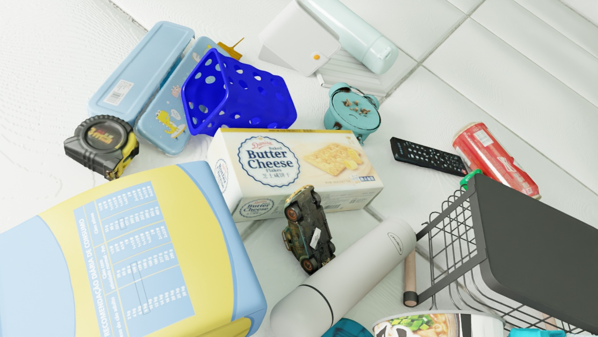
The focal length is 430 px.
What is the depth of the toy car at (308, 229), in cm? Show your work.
Opposite edges: (293, 192), (316, 271)
Real size: about 9.4 cm
Apparent size = sqrt((316 - 293)^2 + (271 - 192)^2) = 82 px
Depth = focal length * real size / apparent size = 430 * 9.4 / 82 = 49.3 cm
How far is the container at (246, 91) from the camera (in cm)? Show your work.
Opposite edges: (181, 99), (292, 99)
Real size: about 14.2 cm
Apparent size = 292 - 181 = 111 px
Depth = focal length * real size / apparent size = 430 * 14.2 / 111 = 55.0 cm
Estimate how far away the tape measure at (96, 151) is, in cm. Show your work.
Opposite edges: (79, 125), (129, 164)
Real size: about 7.0 cm
Apparent size = sqrt((129 - 79)^2 + (164 - 125)^2) = 63 px
Depth = focal length * real size / apparent size = 430 * 7.0 / 63 = 47.8 cm
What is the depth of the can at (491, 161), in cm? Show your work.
Opposite edges: (470, 122), (536, 199)
Real size: about 17.6 cm
Apparent size = sqrt((536 - 470)^2 + (199 - 122)^2) = 101 px
Depth = focal length * real size / apparent size = 430 * 17.6 / 101 = 74.9 cm
